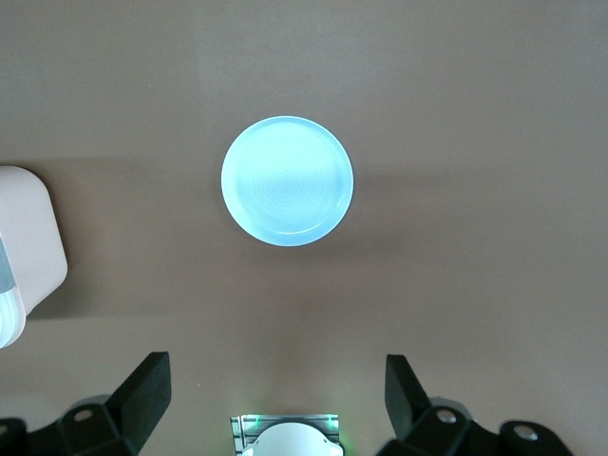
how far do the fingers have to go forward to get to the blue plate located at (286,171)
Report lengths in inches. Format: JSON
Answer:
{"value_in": 14.6}
